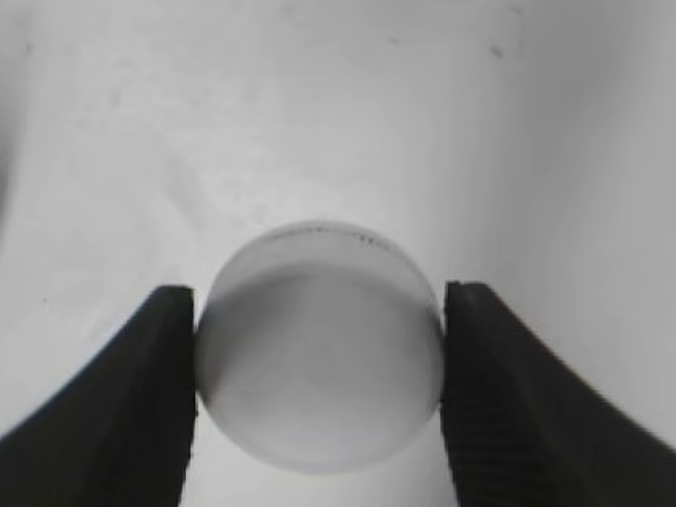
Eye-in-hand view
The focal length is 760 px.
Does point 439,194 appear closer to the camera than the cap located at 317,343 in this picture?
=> Nope.
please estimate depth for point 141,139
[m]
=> 0.26 meters.
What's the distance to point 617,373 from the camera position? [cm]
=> 29 centimeters.
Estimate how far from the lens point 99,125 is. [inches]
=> 10 inches.
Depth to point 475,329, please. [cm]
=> 10 centimeters.
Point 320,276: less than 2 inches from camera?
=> Nope.
